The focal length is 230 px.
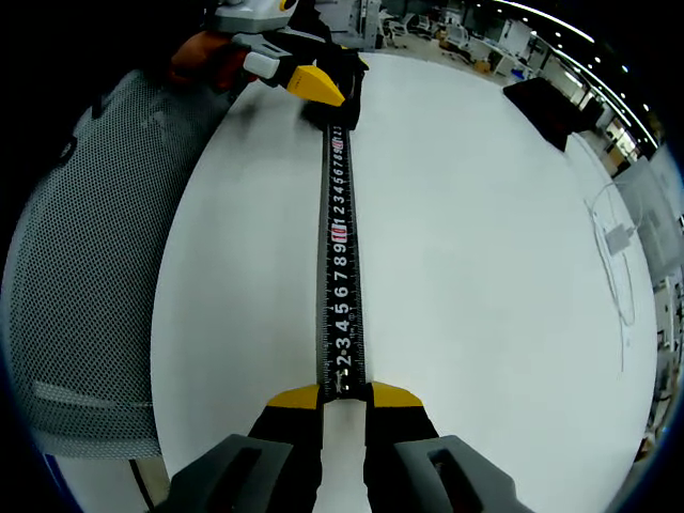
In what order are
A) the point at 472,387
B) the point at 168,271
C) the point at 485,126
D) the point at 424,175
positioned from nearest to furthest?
the point at 472,387 < the point at 168,271 < the point at 424,175 < the point at 485,126

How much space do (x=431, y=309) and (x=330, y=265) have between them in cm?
7.4

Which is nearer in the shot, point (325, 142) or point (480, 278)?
point (480, 278)

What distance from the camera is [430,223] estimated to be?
166 mm

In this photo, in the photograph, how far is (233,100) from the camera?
248 mm

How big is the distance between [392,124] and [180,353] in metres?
0.30

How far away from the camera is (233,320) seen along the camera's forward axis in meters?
0.14

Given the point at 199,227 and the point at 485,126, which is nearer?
the point at 199,227

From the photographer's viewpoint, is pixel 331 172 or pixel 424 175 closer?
pixel 331 172

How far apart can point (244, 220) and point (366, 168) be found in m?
0.11

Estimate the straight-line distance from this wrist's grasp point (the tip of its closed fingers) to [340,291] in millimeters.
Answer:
51

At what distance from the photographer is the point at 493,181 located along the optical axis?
0.19m

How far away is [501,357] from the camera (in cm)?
13.2

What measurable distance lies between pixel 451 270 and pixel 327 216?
0.10 m

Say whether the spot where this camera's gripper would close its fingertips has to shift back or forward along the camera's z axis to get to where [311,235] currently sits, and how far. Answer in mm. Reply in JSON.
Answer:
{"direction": "forward", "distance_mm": 36}

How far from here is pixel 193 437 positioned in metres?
0.10

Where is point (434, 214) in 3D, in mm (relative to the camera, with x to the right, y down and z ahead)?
(73, -46, 170)

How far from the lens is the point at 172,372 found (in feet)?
0.40

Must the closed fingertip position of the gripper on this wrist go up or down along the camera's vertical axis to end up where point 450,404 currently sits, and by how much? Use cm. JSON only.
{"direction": "down", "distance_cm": 2.9}

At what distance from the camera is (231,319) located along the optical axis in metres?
0.14

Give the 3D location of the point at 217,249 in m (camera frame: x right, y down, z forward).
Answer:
(-0.099, -0.017, 0.156)

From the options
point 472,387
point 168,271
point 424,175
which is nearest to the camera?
point 472,387

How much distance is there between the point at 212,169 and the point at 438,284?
23.7 cm

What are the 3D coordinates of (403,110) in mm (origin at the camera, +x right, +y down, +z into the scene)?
(73, -200, 224)

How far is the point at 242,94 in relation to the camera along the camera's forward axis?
254 mm

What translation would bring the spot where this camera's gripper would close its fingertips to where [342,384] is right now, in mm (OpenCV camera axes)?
(-5, -3, -18)

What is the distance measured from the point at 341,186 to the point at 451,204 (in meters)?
0.10
